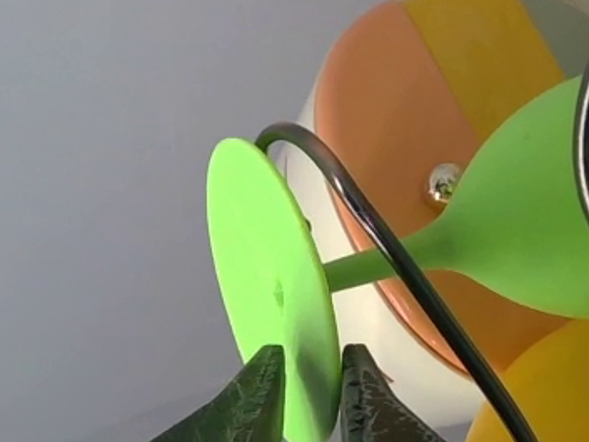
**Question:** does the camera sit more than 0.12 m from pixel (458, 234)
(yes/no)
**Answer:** Yes.

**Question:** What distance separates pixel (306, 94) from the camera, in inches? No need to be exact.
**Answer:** Approximately 23 in.

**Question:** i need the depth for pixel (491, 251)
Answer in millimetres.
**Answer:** Approximately 167 mm.

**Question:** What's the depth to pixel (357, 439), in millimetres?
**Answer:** Approximately 89 mm.

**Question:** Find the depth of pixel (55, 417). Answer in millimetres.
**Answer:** Approximately 636 mm.

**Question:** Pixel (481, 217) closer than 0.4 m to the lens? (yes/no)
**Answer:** Yes.

